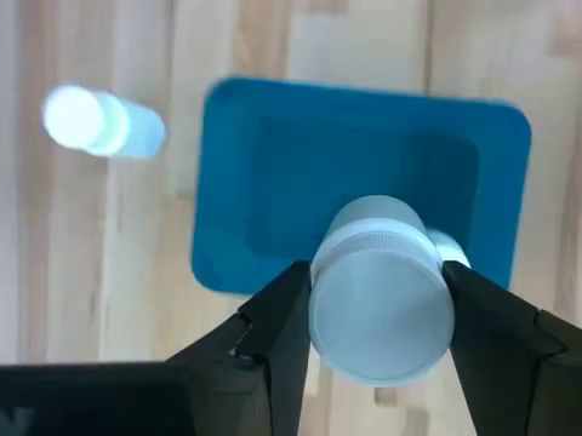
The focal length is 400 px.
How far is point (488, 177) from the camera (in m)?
0.275
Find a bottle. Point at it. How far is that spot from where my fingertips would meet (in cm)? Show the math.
Where the fingertips would meet: at (385, 284), depth ≈ 10.9 cm
Bottle: at (97, 122), depth ≈ 23.0 cm
Ahead = object depth − fingertip depth = 23.0 − 10.9 = 12.1 cm
Right of the fingertips ≈ -15.7 cm
Down from the fingertips ≈ -7.4 cm
Distance = √(ahead² + right² + down²) = √(12.1² + (-15.7)² + (-7.4)²) = 21.2 cm
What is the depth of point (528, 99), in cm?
28.0
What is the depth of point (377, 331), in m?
0.095
